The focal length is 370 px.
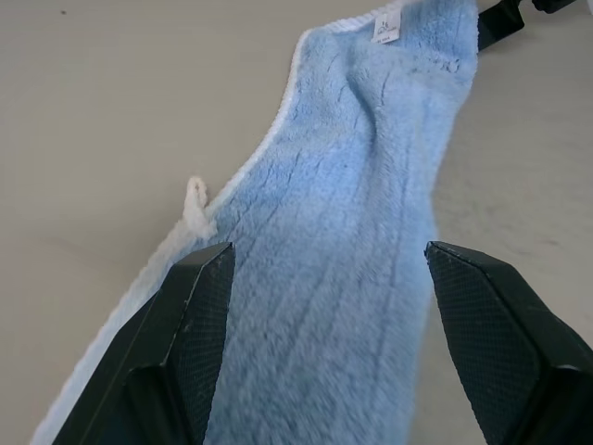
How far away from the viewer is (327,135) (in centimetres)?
19.3

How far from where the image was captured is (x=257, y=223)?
0.162 m

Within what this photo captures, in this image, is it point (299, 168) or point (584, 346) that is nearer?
point (584, 346)

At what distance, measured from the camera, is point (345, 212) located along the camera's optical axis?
164mm

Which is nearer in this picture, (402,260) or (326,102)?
(402,260)

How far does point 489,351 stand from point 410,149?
12.7 centimetres

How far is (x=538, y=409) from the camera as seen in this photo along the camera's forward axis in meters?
0.061

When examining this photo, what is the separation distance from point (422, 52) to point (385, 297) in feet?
0.557

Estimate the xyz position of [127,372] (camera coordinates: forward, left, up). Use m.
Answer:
(0.058, 0.027, -0.024)

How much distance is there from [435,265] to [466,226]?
8.3 cm

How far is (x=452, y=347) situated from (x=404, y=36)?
0.716 ft

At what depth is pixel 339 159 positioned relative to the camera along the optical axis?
18.1 centimetres

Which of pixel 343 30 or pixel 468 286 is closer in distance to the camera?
pixel 468 286

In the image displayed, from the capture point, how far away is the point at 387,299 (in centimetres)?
13.6

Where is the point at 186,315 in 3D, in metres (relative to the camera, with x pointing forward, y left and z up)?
(0.067, 0.020, -0.017)

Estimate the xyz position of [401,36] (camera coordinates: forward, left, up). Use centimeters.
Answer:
(24.1, -7.0, 12.5)

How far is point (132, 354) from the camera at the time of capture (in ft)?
0.199

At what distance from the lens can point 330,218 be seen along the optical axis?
0.531 feet

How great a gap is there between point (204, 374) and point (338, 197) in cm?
11.3

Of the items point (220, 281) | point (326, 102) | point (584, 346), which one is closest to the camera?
point (584, 346)

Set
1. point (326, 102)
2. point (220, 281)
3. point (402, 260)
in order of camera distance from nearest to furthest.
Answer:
point (220, 281) → point (402, 260) → point (326, 102)

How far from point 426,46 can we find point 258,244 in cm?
17.3

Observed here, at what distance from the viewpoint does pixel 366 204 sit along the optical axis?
0.167 meters
